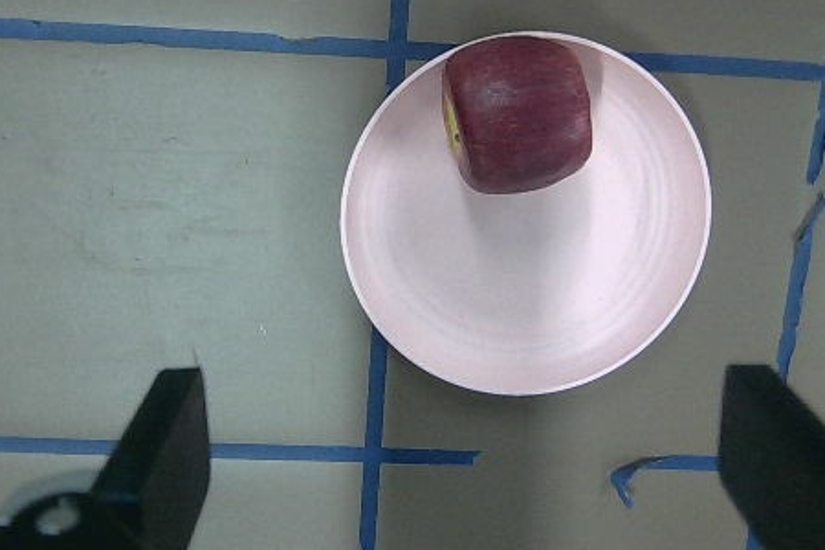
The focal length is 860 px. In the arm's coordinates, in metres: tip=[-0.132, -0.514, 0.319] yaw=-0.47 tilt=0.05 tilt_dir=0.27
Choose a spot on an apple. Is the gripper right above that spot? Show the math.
Apple: at (517, 120)
Going straight down, the gripper lands at: (411, 156)
Error right in the picture ≈ 0.046 m
Error up in the picture ≈ 0.026 m
Picture right, in the arm's axes = (cos(yaw), sin(yaw)) = (cos(-0.47), sin(-0.47)) = (0.892, -0.453)
Picture up, in the arm's axes = (-sin(yaw), cos(yaw)) = (0.453, 0.892)
Move = error right × picture right + error up × picture up = 0.046 × (0.892, -0.453) + 0.026 × (0.453, 0.892) = (0.053, 0.002) m
New position = tip + move = (-0.132, -0.514) + (0.053, 0.002) = (-0.079, -0.512) m
Distance to move = √(0.053² + 0.002²) = 0.053 m
Lined up (within 0.02 m)? 0.053 ≥ 0.02, so no
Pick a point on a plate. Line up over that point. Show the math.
Plate: at (528, 292)
Going straight down, the gripper lands at: (411, 156)
Error right in the picture ≈ 0.066 m
Error up in the picture ≈ -0.081 m
Picture right, in the arm's axes = (cos(yaw), sin(yaw)) = (cos(-0.47), sin(-0.47)) = (0.892, -0.453)
Picture up, in the arm's axes = (-sin(yaw), cos(yaw)) = (0.453, 0.892)
Move = error right × picture right + error up × picture up = 0.066 × (0.892, -0.453) + (-0.081) × (0.453, 0.892) = (0.022, -0.102) m
New position = tip + move = (-0.132, -0.514) + (0.022, -0.102) = (-0.110, -0.616) m
Distance to move = √(0.022² + (-0.102)²) = 0.104 m
Lined up already (within 0.02 m)? 0.104 ≥ 0.02, so no
